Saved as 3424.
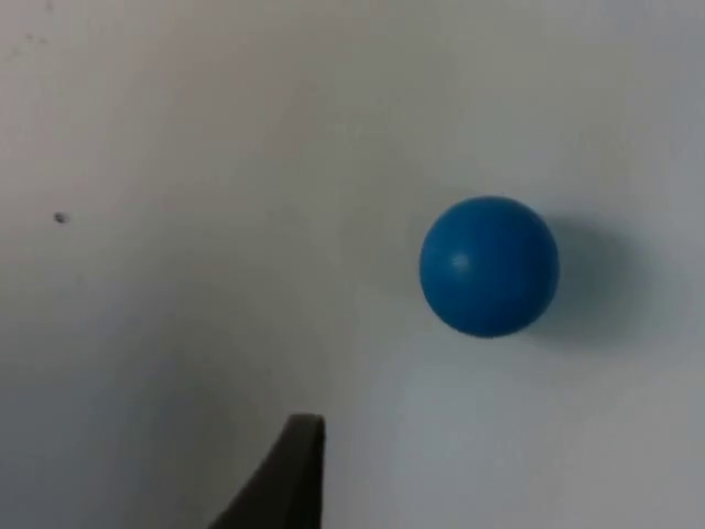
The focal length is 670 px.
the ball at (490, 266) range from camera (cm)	20.5
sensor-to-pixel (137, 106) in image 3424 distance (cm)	23.2
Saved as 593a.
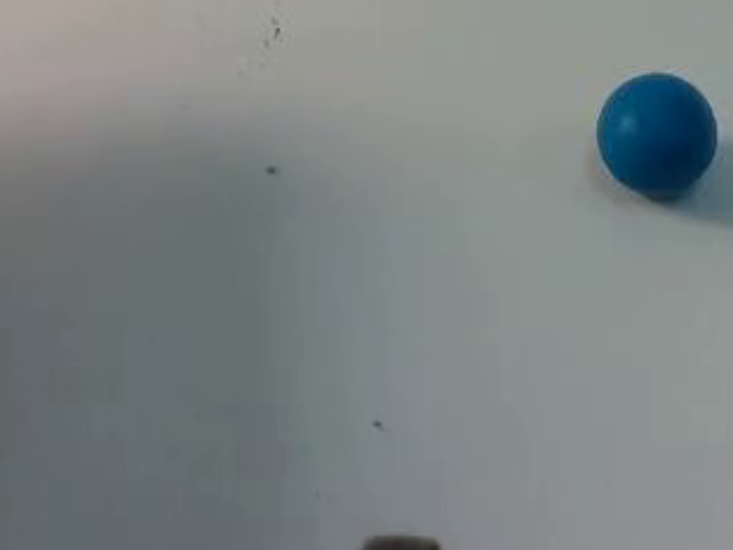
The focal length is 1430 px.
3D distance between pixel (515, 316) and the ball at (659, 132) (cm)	7.9
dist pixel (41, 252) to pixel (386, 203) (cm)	11.8
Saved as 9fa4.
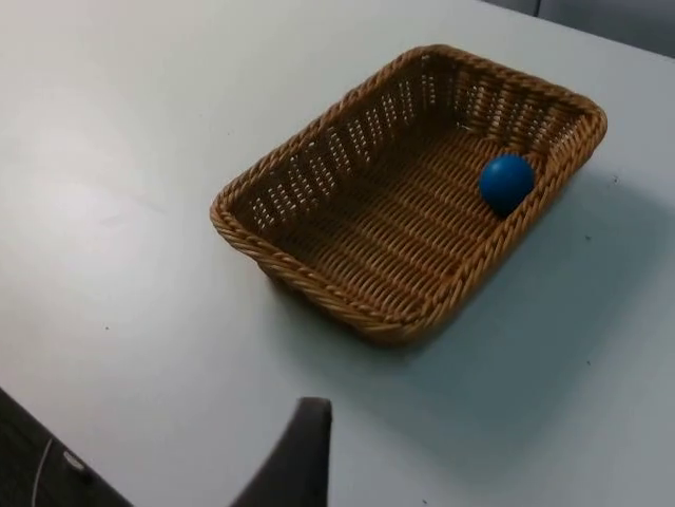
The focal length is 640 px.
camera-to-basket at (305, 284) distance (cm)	41.6
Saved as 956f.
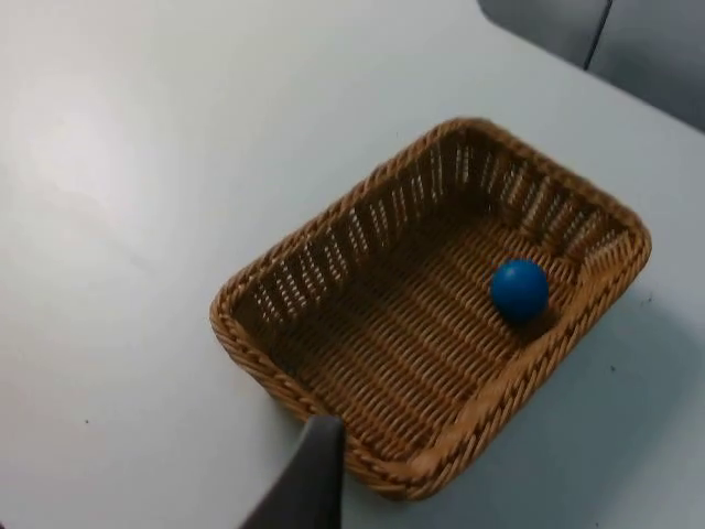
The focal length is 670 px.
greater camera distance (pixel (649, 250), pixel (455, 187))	pixel (455, 187)
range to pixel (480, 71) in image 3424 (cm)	22.8
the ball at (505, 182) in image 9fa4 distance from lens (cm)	50.6
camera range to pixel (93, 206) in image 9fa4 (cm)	55.5
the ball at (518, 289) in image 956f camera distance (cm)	48.8
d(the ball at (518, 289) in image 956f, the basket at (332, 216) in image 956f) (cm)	14.6
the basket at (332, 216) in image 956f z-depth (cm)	49.7
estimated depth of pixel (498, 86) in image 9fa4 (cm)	56.6
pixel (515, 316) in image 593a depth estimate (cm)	47.0
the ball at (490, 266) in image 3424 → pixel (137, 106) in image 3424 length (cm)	13.1
